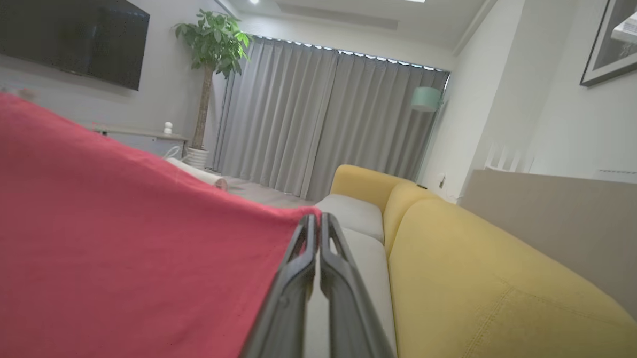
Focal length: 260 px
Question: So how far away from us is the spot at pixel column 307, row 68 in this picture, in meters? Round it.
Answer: 3.64

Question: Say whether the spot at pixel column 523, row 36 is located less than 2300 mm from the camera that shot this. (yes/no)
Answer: yes

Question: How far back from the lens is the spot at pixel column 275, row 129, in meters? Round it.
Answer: 3.77

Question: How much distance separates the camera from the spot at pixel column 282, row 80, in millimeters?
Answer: 3726

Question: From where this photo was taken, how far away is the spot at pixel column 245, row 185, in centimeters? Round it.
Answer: 360

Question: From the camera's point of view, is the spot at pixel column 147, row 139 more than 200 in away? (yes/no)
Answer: no

